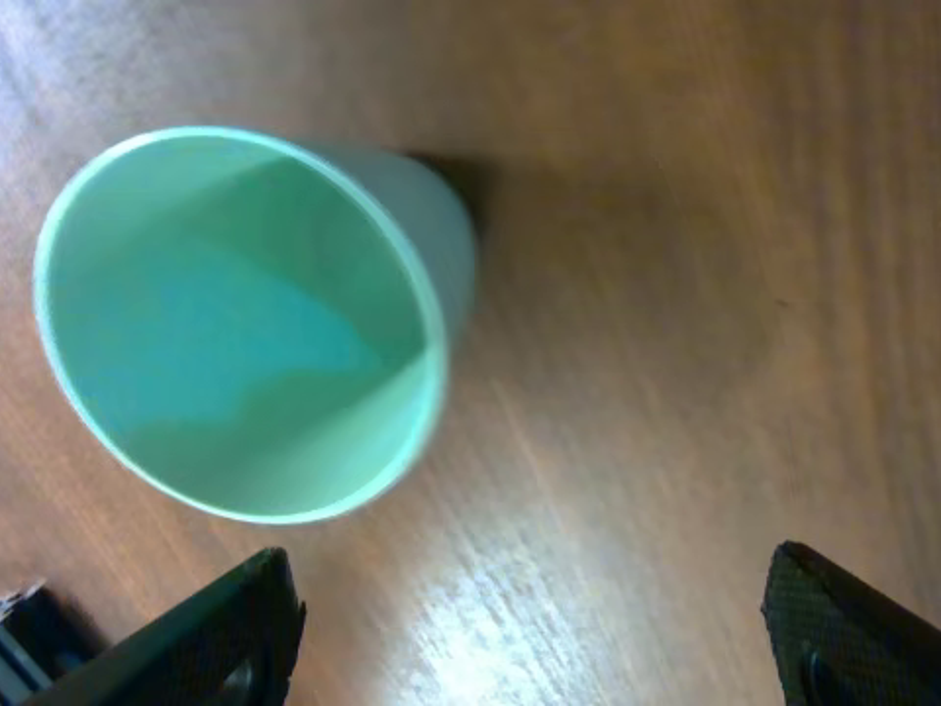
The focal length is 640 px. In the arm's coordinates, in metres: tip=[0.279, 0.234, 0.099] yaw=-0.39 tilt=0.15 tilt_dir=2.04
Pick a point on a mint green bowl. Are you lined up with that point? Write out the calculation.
Mint green bowl: pixel (255, 273)
Where the gripper would land: (577, 340)
Gap right in the image: about -0.084 m
Gap up in the image: about 0.025 m
Image right, in the arm's axes = (cos(yaw), sin(yaw)) = (cos(-0.39), sin(-0.39)) = (0.925, -0.380)
Image up, in the arm's axes = (-sin(yaw), cos(yaw)) = (0.380, 0.925)
Move = gap right * image right + gap up * image up = -0.084 * (0.925, -0.380) + 0.025 * (0.380, 0.925) = (-0.068, 0.055) m
New position = tip + move = (0.279, 0.234) + (-0.068, 0.055) = (0.211, 0.289) m
Length of the move = sqrt((-0.068)^2 + 0.055^2) = 0.087 m
Lined up (within 0.02 m)? 0.087 >= 0.02, so no
